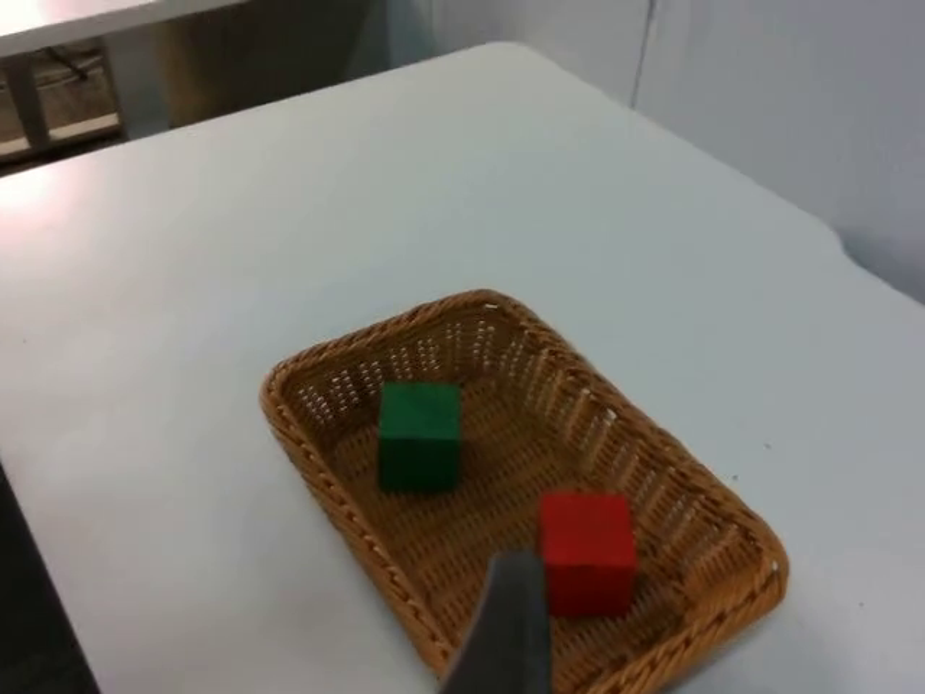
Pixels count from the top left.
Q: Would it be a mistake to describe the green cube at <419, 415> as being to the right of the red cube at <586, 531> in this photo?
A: yes
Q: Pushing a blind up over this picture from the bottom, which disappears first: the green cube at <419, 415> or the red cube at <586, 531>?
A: the red cube
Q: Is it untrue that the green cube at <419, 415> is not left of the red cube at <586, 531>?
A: yes
